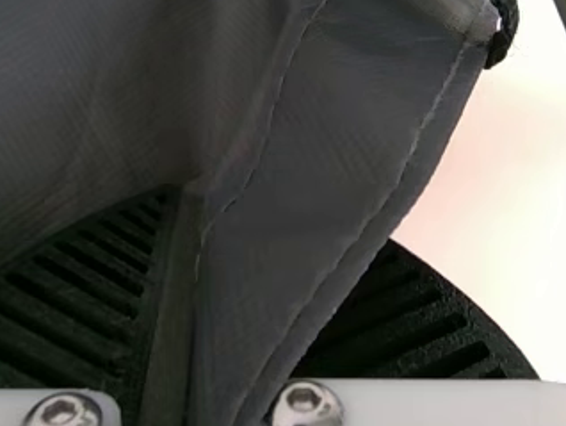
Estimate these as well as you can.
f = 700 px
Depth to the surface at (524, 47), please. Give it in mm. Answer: Somewhere near 482 millimeters.
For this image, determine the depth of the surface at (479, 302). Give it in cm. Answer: About 40.7 centimeters.
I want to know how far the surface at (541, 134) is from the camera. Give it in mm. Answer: Approximately 465 millimeters.
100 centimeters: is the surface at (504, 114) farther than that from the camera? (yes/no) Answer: no
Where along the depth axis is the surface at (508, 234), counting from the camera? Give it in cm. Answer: Somewhere near 42.9 centimeters.
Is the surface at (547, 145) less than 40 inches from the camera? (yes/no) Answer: yes
